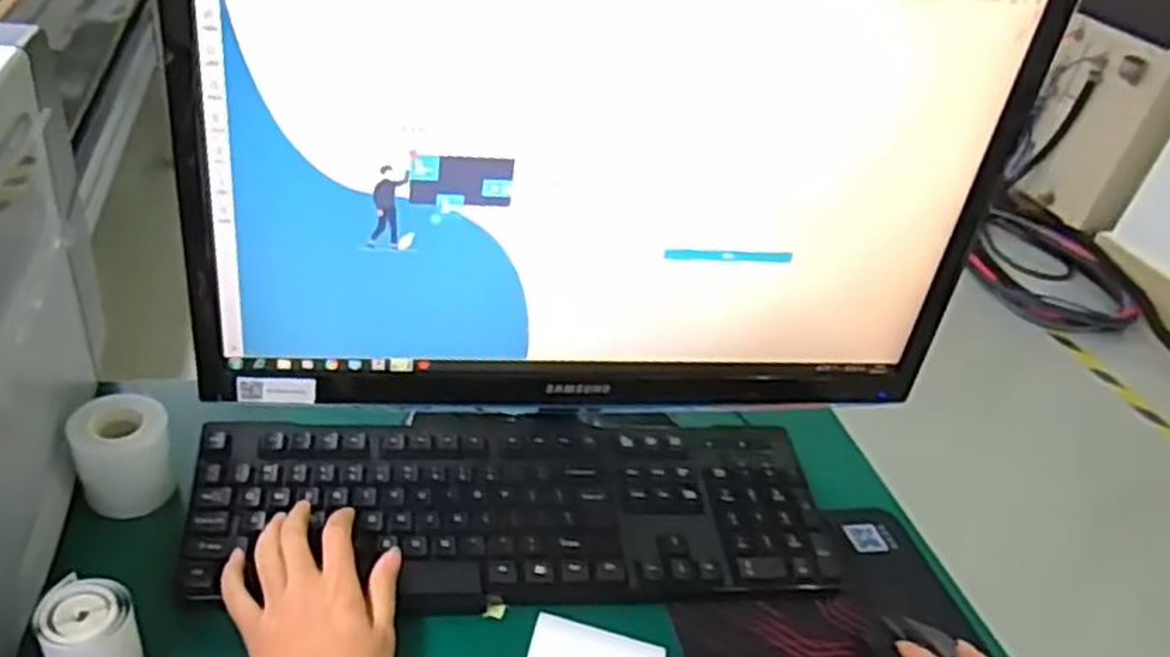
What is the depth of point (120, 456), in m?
0.57
